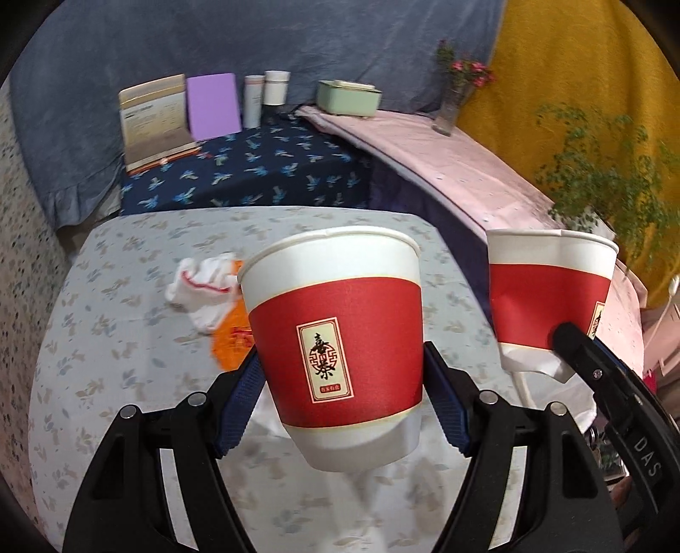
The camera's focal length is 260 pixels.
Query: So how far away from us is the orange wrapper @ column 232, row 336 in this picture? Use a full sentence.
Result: As far as I can tell, the orange wrapper @ column 232, row 336 is 23.1 cm from the camera.
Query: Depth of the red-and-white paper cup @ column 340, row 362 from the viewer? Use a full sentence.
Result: The estimated depth of the red-and-white paper cup @ column 340, row 362 from the camera is 8.2 cm.
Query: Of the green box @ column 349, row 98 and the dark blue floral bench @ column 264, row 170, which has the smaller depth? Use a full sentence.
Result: When the green box @ column 349, row 98 and the dark blue floral bench @ column 264, row 170 are compared by distance to the camera, the closer is the dark blue floral bench.
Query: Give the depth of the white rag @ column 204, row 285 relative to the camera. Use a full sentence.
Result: The range from the camera to the white rag @ column 204, row 285 is 24.8 cm.
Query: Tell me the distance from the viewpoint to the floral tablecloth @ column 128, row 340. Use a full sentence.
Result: The floral tablecloth @ column 128, row 340 appears at a camera distance of 22.9 cm.
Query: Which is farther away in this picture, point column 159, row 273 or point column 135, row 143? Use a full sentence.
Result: Of point column 159, row 273 and point column 135, row 143, the one sitting further away is point column 135, row 143.
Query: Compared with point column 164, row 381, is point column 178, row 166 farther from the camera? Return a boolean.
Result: true
